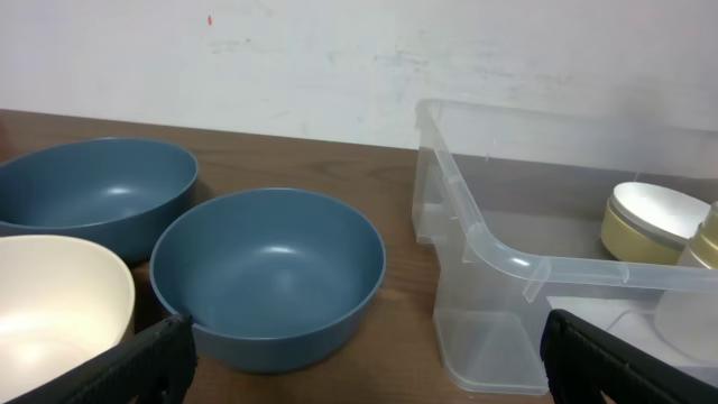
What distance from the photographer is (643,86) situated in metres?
0.560

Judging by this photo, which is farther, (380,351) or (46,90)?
(46,90)

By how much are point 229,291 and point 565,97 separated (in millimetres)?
560

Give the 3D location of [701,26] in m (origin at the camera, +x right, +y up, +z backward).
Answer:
(0.484, 0.252, -0.516)

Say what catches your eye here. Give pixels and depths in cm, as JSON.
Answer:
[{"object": "scuffed white wall", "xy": [281, 56], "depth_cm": 53.9}]

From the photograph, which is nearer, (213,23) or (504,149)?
(504,149)

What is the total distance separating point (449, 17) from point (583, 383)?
0.530 meters

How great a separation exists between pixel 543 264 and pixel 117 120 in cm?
65.5

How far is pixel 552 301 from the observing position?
0.195m

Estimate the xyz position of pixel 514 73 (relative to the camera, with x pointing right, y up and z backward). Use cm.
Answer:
(23.1, 19.6, -55.0)

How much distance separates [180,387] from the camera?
88 millimetres

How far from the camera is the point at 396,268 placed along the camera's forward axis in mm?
363

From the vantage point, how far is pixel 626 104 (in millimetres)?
575

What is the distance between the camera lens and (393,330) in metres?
0.298

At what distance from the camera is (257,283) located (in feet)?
1.061

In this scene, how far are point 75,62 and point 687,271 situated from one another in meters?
0.741

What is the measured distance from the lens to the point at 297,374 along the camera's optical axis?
0.257 meters

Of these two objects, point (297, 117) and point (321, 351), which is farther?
point (297, 117)
